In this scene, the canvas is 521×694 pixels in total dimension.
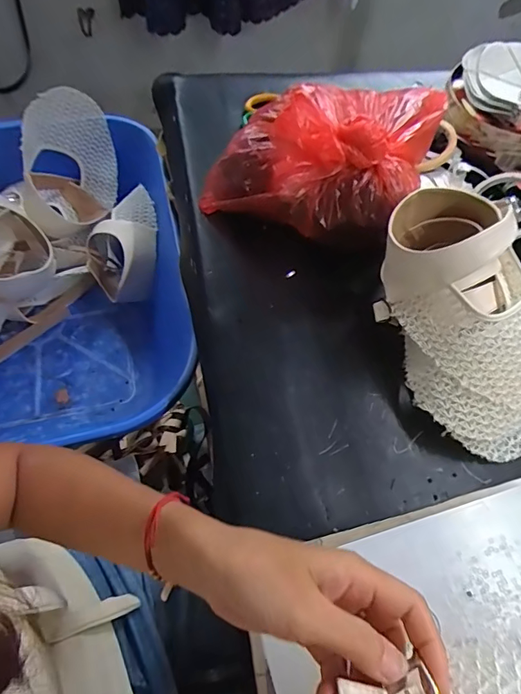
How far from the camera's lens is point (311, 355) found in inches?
19.24

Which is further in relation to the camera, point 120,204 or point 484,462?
point 120,204

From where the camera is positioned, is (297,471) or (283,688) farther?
(297,471)

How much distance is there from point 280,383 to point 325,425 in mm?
62

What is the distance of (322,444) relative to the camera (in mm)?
437

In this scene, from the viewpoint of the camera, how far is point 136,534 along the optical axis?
0.282 metres

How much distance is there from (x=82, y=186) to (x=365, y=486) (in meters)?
0.714

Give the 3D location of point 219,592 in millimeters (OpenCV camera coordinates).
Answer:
(-22, 131, 241)

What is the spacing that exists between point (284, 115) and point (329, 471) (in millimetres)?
359

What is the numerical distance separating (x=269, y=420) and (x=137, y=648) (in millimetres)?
242

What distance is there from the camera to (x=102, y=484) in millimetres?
313

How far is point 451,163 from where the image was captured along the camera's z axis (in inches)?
24.20

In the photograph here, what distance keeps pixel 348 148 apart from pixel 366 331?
0.190 m

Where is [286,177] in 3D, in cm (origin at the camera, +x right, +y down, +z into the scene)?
(2.7, -17.8, 47.5)

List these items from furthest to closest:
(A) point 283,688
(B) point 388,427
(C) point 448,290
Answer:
(B) point 388,427
(C) point 448,290
(A) point 283,688

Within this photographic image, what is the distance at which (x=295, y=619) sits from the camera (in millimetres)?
219

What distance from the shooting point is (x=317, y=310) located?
0.515 meters

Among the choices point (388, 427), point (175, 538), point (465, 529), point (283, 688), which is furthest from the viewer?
point (388, 427)

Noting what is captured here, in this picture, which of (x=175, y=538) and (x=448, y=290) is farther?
(x=448, y=290)

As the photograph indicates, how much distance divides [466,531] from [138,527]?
0.845ft

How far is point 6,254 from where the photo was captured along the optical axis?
0.673 m

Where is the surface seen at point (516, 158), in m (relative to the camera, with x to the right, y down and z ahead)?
(0.353, -0.261, 0.626)

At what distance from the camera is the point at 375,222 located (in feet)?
1.584
